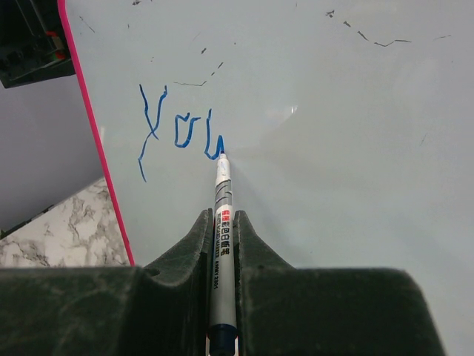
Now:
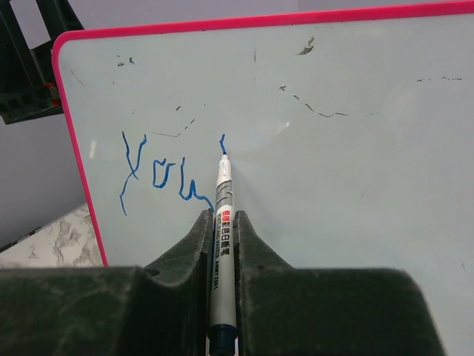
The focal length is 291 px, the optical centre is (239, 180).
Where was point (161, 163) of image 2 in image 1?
[184, 118]
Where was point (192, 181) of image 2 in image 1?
[220, 137]
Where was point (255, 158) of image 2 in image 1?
[294, 104]
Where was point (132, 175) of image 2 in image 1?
[151, 134]
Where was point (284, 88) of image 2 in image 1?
[331, 14]
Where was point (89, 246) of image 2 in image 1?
[105, 222]
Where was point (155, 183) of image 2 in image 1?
[178, 142]
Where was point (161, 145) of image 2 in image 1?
[183, 97]
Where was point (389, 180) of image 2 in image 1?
[459, 121]
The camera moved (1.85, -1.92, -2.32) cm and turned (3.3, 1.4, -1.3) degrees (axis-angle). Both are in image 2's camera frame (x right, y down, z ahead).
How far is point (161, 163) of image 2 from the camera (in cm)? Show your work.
In image 1: (184, 118)
Lens distortion: small
Corrected for the turn = (184, 118) rotated by (-3.3, -1.4, 1.3) degrees = (178, 134)
Parallax in y = 134 − 163 = -29 px
Pixels from centre = 134 − 180 = -46 px
Depth = (focal length × move down − pixels from centre × move ahead) / parallax = (291 × (-1.92) − (-46) × (-2.32)) / (-29) = (-558.72 − 106.72) / (-29) = -665.44 / (-29) = 22.9 cm
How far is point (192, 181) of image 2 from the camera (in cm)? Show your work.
In image 1: (220, 137)
Lens distortion: small
Corrected for the turn = (220, 137) rotated by (-3.3, -1.4, 1.3) degrees = (214, 153)
Parallax in y = 153 − 181 = -28 px
Pixels from centre = 153 − 180 = -27 px
Depth = (focal length × move down − pixels from centre × move ahead) / parallax = (291 × (-1.92) − (-27) × (-2.32)) / (-28) = (-558.72 − 62.64) / (-28) = -621.36 / (-28) = 22.2 cm
